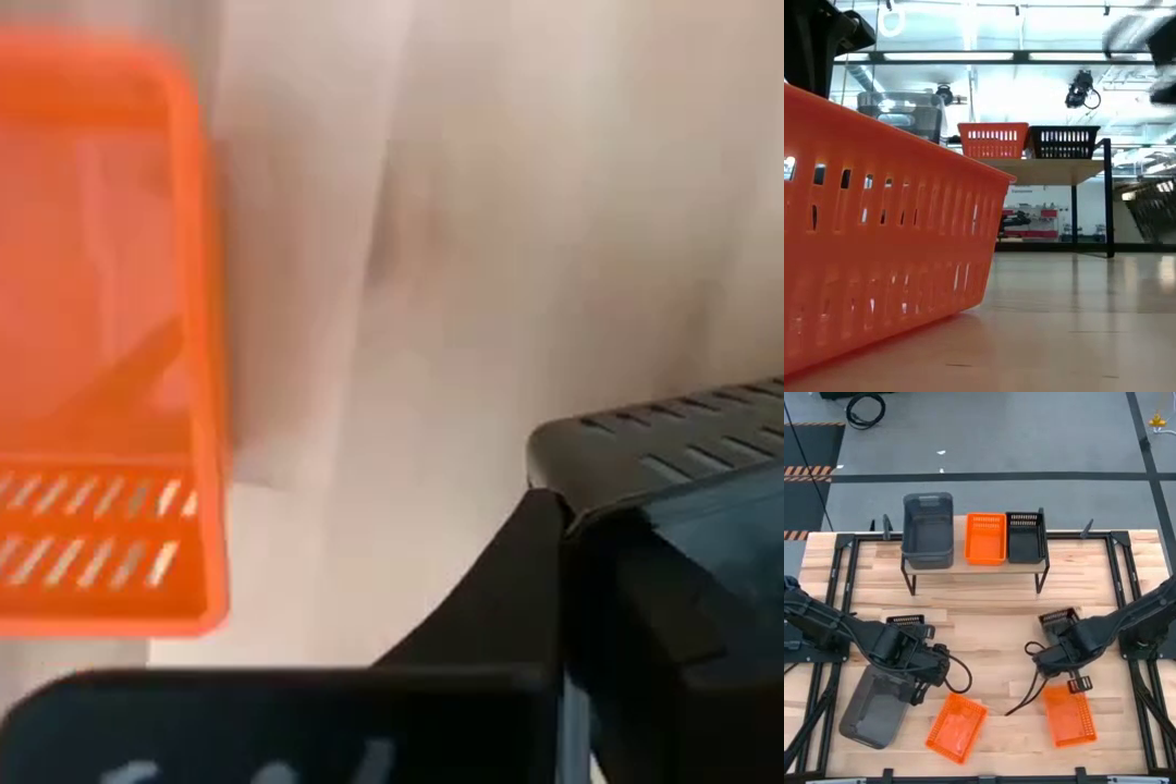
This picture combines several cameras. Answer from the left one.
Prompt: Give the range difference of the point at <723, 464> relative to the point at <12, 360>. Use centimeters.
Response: My estimate is -9.7 centimetres.

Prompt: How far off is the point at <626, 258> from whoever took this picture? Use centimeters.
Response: Roughly 17.5 centimetres from the viewpoint.

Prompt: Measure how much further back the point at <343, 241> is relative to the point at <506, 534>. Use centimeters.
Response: Close to 9.1 centimetres.

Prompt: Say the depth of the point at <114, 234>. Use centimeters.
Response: The camera is 18.1 centimetres from the point at <114, 234>.

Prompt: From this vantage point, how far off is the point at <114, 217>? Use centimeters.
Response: Close to 17.9 centimetres.

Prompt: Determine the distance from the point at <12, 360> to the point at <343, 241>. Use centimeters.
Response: The distance is about 8.8 centimetres.

